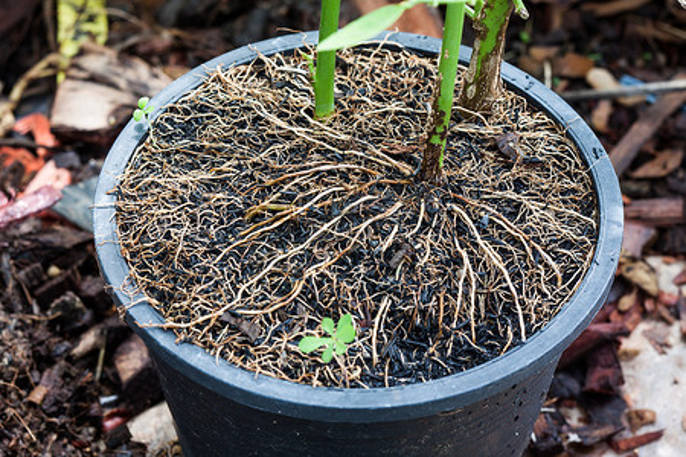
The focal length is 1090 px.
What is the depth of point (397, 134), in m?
0.71
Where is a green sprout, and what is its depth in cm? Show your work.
Pixel: (331, 341)
Opposite edges: (305, 352), (352, 325)
Apparent size = √((352 − 305)² + (352 − 325)²) = 54 px
Actual size ≈ 3.1 cm
Distance = focal length × actual size / apparent size = 1090 × 3.1 / 54 = 62.6 cm
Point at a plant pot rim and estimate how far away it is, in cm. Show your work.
Pixel: (368, 398)
Opposite edges: (102, 274), (610, 279)
Apparent size = √((610 − 102)² + (279 − 274)²) = 508 px
Actual size ≈ 28.6 cm
Distance = focal length × actual size / apparent size = 1090 × 28.6 / 508 = 61.4 cm
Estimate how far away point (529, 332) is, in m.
0.63
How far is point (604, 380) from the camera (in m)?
0.88
